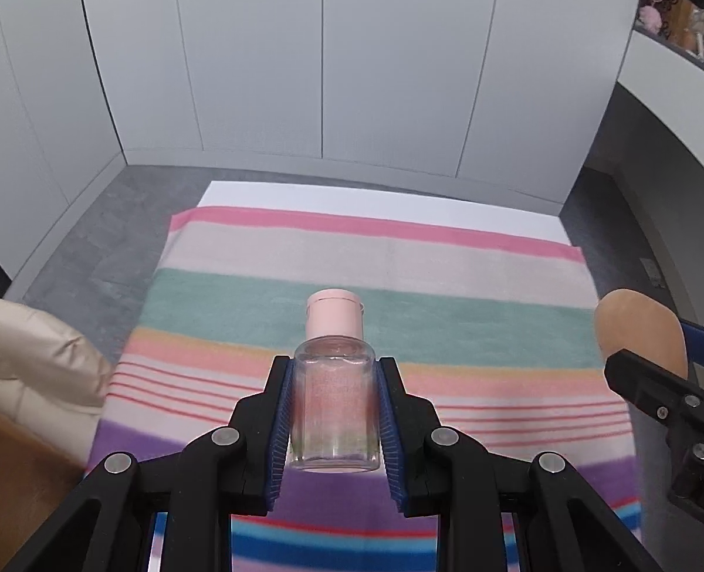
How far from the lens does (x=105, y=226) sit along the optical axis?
1062 millimetres

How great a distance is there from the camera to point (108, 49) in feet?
2.858

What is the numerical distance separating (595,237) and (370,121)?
978mm

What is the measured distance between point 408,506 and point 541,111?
117.6cm

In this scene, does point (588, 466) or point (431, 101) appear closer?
point (588, 466)

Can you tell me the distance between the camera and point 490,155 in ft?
3.530

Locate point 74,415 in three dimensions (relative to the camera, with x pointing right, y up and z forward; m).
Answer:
(-0.314, -0.152, 0.301)

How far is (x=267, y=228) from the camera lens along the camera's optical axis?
1.427ft

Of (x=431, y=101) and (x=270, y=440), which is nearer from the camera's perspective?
(x=270, y=440)

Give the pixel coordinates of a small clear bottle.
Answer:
(333, 409)

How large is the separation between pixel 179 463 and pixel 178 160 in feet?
4.840

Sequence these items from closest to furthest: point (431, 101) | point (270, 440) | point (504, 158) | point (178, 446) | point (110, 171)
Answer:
point (270, 440), point (178, 446), point (431, 101), point (504, 158), point (110, 171)

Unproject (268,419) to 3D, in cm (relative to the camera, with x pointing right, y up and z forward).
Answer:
(-2.0, -3.3, 8.4)

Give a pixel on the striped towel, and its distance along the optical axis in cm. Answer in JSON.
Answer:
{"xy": [274, 303], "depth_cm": 36.8}

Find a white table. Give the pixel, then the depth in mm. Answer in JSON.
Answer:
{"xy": [391, 199], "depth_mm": 485}

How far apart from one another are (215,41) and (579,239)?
1451 mm

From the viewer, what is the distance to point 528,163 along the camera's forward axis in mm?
1063

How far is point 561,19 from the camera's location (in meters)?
0.660

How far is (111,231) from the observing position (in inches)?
41.30

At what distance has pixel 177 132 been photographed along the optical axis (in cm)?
116.3
